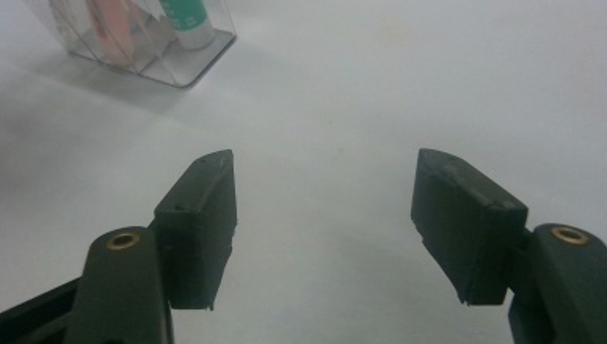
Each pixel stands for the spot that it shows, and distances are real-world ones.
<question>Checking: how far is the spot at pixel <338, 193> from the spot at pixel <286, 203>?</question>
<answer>About 2.4 centimetres.</answer>
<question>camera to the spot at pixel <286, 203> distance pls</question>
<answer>About 15.8 centimetres.</answer>
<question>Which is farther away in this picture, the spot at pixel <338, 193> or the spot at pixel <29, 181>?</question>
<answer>The spot at pixel <29, 181>.</answer>
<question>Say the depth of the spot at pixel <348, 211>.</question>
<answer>About 15.1 centimetres.</answer>
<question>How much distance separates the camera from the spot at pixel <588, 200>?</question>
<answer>About 14.0 centimetres.</answer>
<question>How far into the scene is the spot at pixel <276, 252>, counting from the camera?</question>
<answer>About 14.5 centimetres.</answer>
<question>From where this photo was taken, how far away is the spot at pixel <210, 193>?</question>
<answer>About 8.0 centimetres.</answer>
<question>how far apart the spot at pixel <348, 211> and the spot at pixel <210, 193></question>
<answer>About 8.3 centimetres.</answer>
